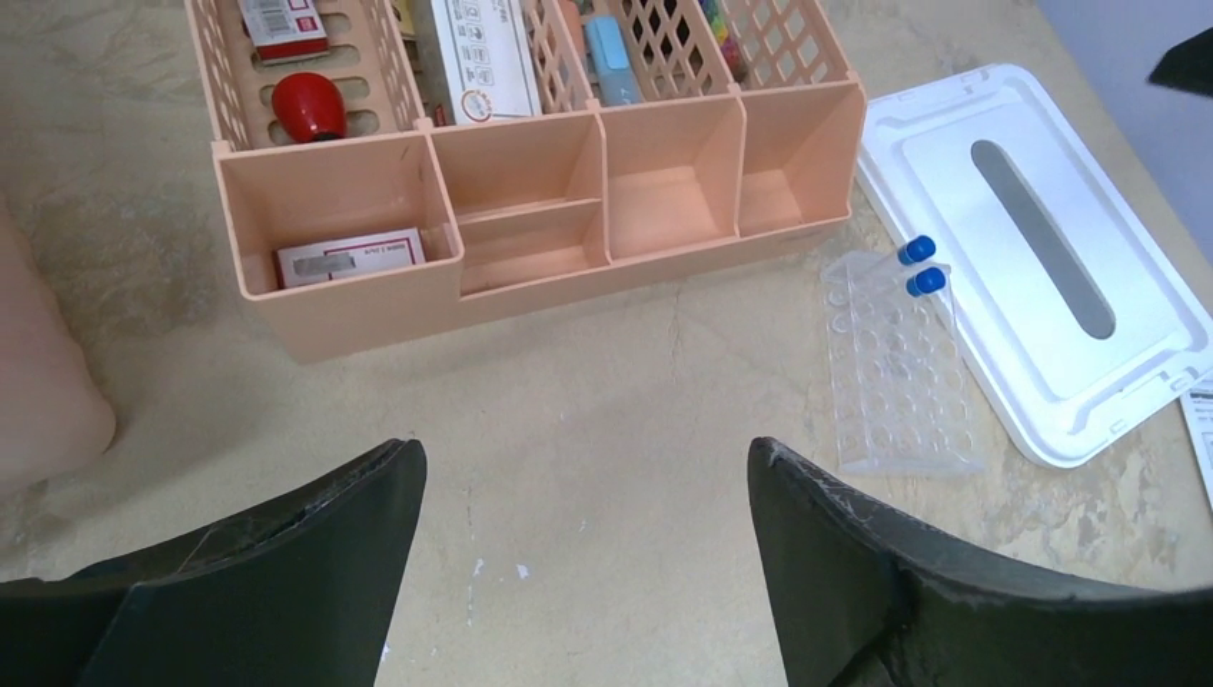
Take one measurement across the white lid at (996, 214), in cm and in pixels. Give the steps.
Real span ≈ 29.2 cm
Edges: (909, 88), (1142, 423)
Span in the image = sqrt((1142 - 909)^2 + (423 - 88)^2) = 408 px
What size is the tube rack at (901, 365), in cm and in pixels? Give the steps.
Real span ≈ 13.2 cm
Edges: (891, 275), (910, 472)
Span in the image = sqrt((910 - 891)^2 + (472 - 275)^2) = 198 px
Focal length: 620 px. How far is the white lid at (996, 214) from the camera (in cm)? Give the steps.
Depth = focal length * real span / span in the image = 620 * 29.2 / 408 = 44.4 cm
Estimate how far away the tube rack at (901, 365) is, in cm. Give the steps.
Depth = focal length * real span / span in the image = 620 * 13.2 / 198 = 41.3 cm
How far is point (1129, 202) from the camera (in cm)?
51.7
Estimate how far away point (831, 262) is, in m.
0.41
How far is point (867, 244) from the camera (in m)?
0.43
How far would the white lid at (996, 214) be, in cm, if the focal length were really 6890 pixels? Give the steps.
Depth = focal length * real span / span in the image = 6890 * 29.2 / 408 = 493.1 cm
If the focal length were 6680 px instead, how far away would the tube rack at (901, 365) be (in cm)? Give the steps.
Depth = focal length * real span / span in the image = 6680 * 13.2 / 198 = 445.3 cm
